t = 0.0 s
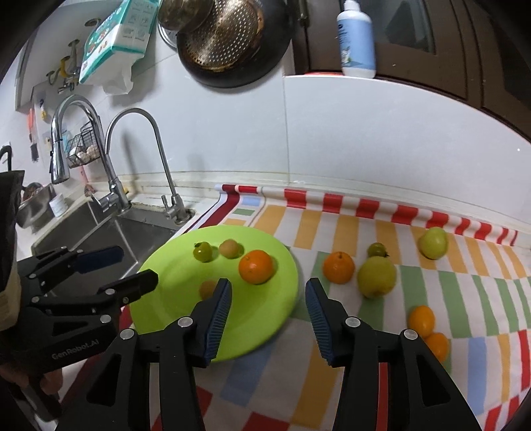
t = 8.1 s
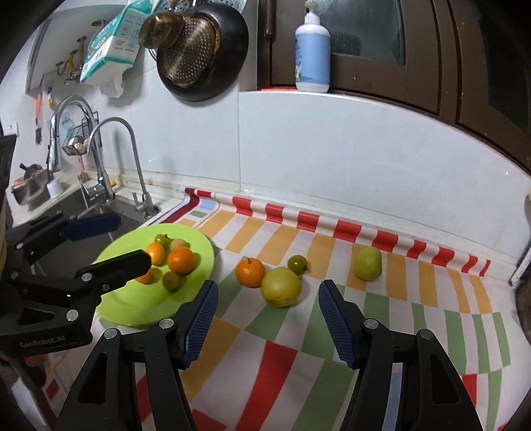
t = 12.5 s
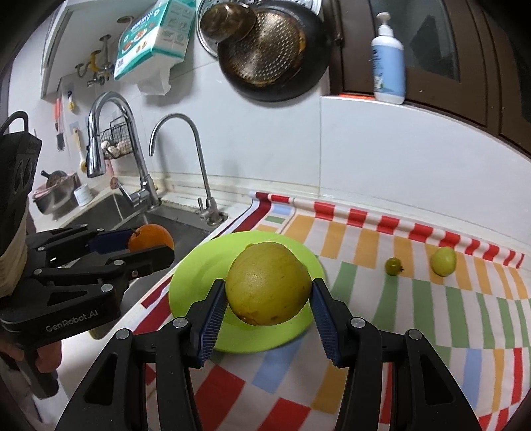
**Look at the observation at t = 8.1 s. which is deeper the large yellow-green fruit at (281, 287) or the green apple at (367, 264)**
green apple

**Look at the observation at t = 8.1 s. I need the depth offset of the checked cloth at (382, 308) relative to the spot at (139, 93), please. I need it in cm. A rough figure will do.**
-15

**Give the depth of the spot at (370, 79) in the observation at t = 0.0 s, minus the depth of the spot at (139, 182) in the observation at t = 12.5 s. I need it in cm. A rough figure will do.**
-49

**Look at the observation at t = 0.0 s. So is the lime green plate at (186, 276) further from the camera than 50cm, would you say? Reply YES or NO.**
NO.

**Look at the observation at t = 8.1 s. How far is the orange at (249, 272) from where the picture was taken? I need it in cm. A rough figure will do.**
26

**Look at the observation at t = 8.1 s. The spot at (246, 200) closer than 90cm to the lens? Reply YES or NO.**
YES.

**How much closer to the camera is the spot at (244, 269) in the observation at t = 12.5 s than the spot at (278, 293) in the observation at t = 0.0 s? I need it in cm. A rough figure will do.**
11

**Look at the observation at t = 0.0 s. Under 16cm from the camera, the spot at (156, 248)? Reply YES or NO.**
NO.

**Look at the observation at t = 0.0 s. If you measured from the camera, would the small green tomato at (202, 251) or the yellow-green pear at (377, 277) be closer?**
yellow-green pear

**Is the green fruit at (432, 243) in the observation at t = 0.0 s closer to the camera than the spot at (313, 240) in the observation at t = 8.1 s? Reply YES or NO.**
YES.

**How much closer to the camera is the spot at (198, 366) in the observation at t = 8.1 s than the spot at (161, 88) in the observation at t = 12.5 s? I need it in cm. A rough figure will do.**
21

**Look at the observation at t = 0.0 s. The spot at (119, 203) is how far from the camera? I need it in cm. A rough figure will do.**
50

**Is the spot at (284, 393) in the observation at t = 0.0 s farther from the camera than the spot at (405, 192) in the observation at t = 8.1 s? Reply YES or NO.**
NO.

